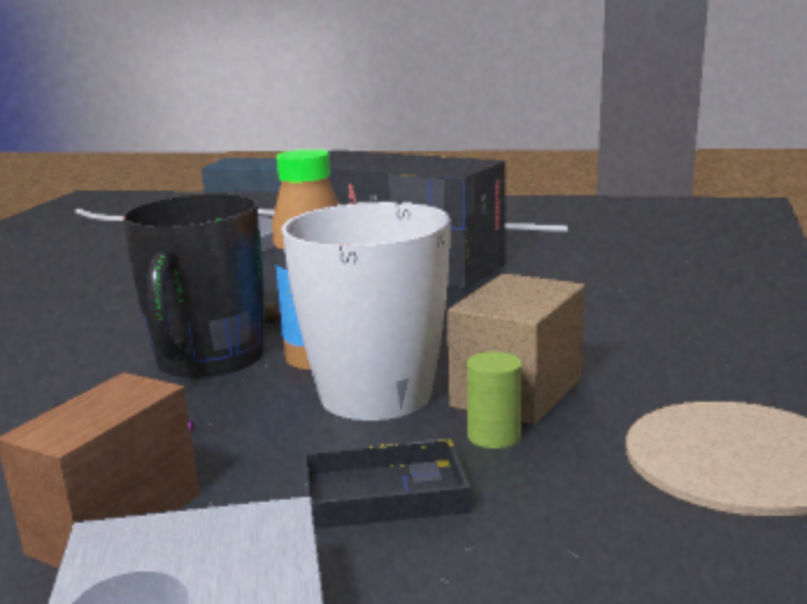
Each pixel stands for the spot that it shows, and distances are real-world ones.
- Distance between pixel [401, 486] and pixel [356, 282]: 10.2 centimetres
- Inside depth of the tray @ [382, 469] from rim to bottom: 1.1 centimetres
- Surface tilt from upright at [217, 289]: 2°
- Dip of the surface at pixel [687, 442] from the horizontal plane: 0°
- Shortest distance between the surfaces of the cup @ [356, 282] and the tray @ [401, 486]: 4.9 centimetres
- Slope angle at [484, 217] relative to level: 90°
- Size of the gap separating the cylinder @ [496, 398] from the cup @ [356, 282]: 2.9 centimetres
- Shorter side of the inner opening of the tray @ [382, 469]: 4.2 centimetres
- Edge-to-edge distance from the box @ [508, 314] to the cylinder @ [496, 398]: 0.5 centimetres
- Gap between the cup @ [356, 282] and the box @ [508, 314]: 0.4 centimetres
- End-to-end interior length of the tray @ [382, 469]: 6.8 centimetres
